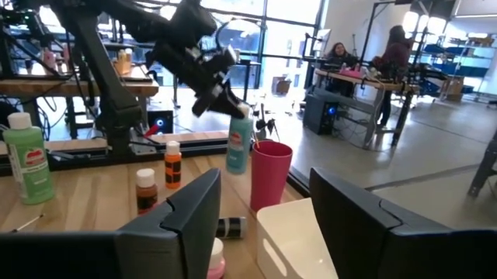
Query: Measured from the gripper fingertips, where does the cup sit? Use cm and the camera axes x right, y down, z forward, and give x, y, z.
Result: [3.1, 5.0, 34.8]
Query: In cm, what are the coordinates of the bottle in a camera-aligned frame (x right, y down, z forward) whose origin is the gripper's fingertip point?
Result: [-2.7, 0.1, 43.8]
